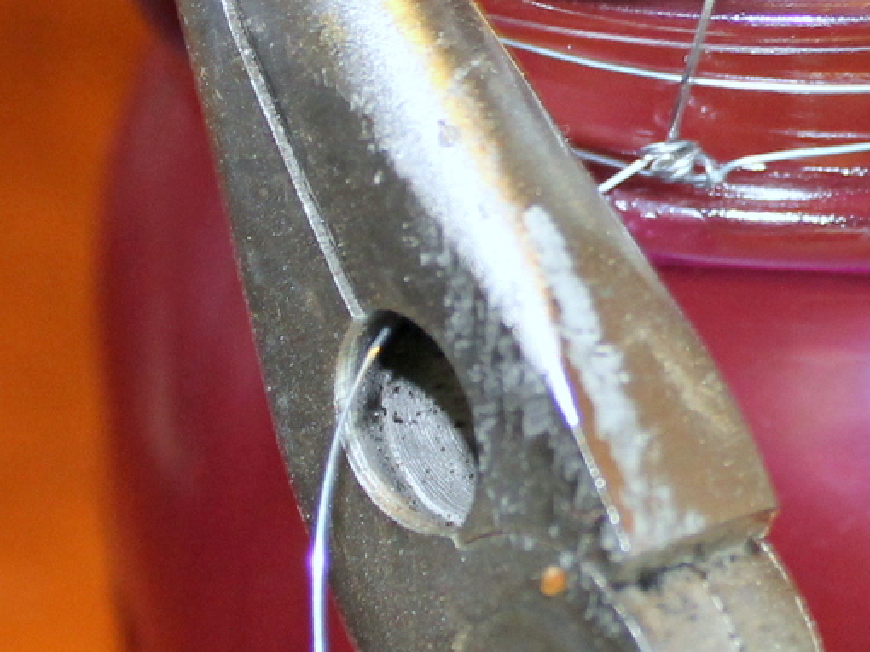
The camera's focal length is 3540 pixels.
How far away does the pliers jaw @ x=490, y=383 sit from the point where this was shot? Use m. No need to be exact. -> Estimated at 0.16 m.
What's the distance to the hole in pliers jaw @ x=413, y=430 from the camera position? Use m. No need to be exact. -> Estimated at 0.17 m.
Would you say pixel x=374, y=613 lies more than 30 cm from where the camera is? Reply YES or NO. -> NO
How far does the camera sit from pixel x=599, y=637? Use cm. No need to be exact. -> Maybe 16 cm.
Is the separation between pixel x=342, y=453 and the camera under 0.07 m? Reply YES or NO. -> NO
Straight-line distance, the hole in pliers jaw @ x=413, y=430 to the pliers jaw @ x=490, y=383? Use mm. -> Roughly 10 mm.
